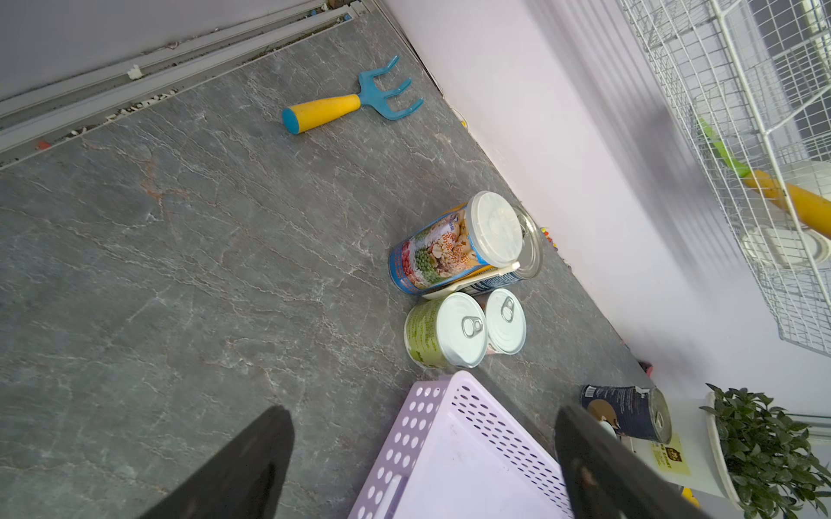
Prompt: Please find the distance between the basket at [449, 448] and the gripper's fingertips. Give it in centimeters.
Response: ~28.7 centimeters

